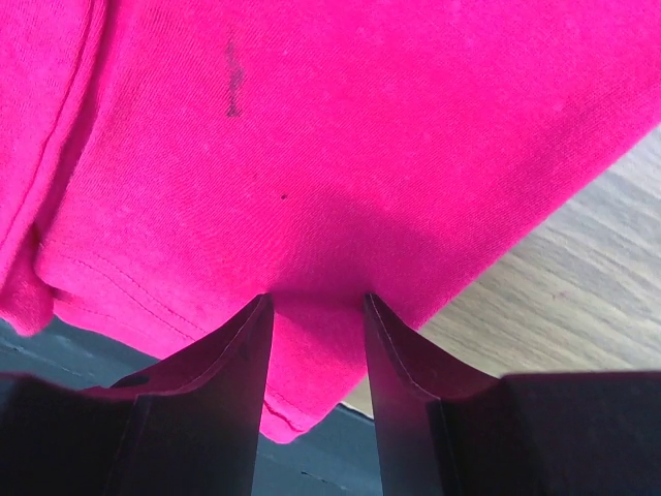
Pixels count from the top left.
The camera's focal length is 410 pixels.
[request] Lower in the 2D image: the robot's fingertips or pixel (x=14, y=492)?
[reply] In the 2D image, pixel (x=14, y=492) appears lower than the robot's fingertips.
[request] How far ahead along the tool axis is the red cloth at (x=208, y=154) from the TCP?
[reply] Ignoring sideways offset, the red cloth is ahead of the fingertips along the gripper's pointing direction by 2.0 cm.
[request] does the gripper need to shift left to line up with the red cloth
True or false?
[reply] True
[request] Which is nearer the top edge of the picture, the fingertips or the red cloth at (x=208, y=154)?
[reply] The red cloth at (x=208, y=154) is nearer the top of the picture than the fingertips.
